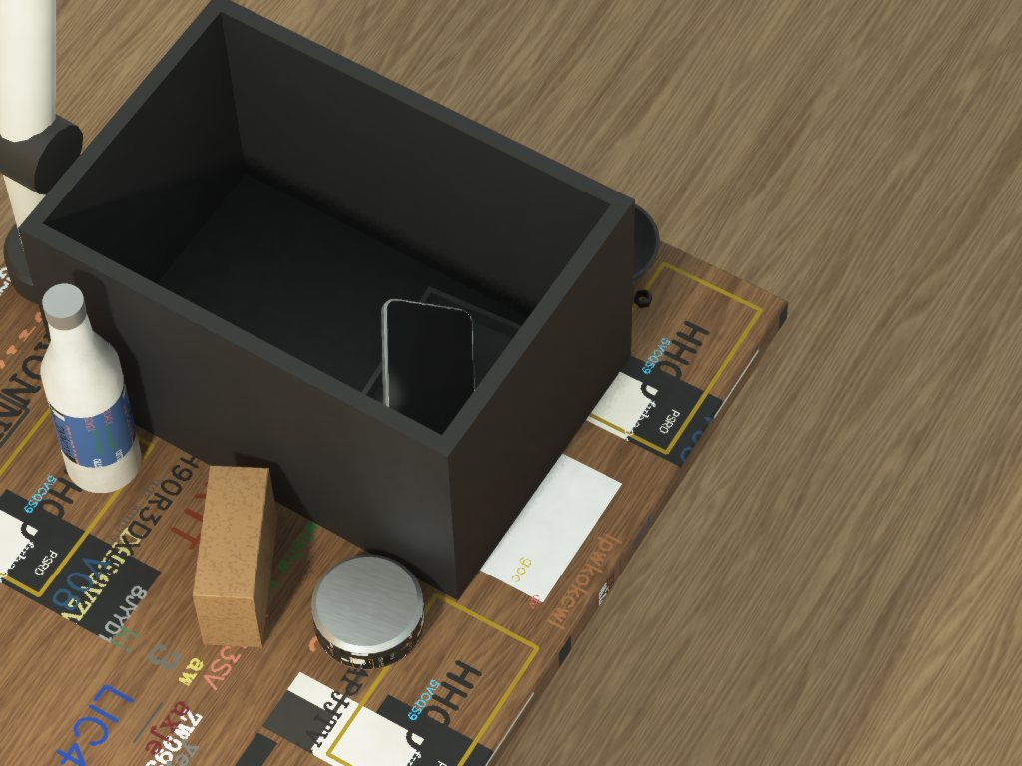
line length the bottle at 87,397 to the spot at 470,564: 32 centimetres
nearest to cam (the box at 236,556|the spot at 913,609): The box at 236,556
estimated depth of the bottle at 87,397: 236 centimetres
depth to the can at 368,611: 238 centimetres
